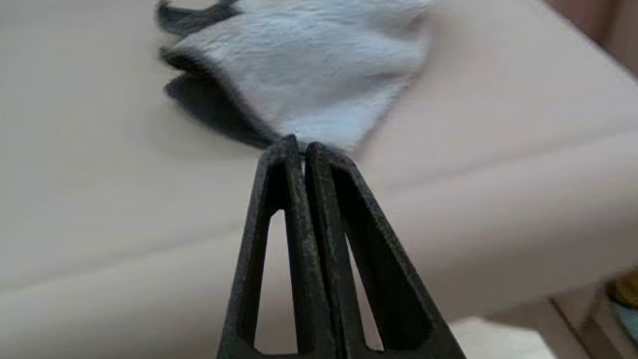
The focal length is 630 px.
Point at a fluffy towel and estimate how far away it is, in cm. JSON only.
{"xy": [302, 52], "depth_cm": 29.6}
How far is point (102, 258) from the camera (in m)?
0.27
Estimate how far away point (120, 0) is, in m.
0.43
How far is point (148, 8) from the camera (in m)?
0.42
